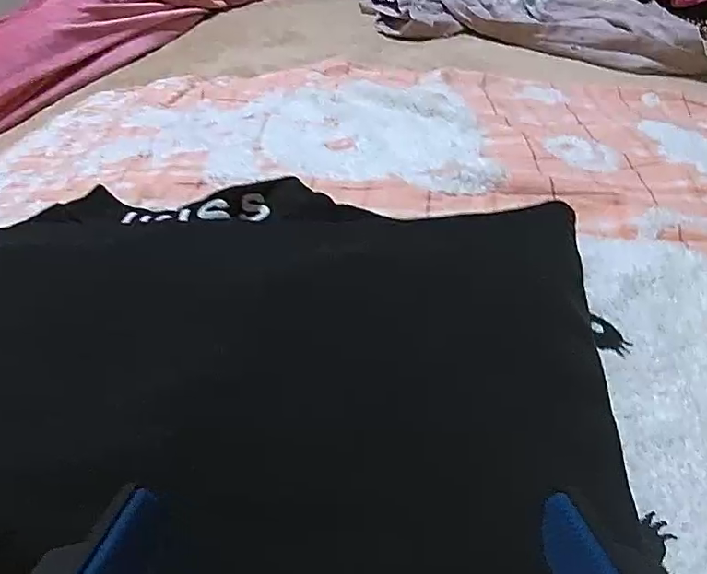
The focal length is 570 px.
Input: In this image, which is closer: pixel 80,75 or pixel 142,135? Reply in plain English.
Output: Pixel 142,135 is closer to the camera.
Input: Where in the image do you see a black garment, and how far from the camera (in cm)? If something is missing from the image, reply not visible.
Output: 226,404, 20.2 cm
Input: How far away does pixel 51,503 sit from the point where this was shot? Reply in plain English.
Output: 16.6 cm.
